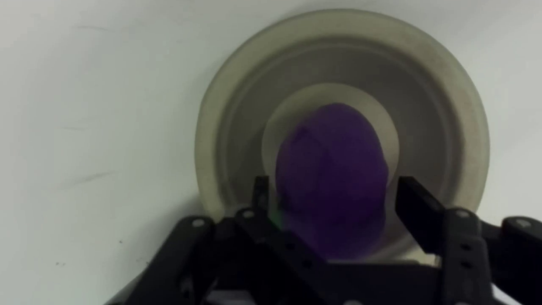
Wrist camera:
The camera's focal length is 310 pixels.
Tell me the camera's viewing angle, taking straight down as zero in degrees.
11 degrees
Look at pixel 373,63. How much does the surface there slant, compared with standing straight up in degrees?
30 degrees
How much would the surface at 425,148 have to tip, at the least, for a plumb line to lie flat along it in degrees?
30 degrees
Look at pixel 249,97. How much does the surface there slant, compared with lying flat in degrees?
63 degrees
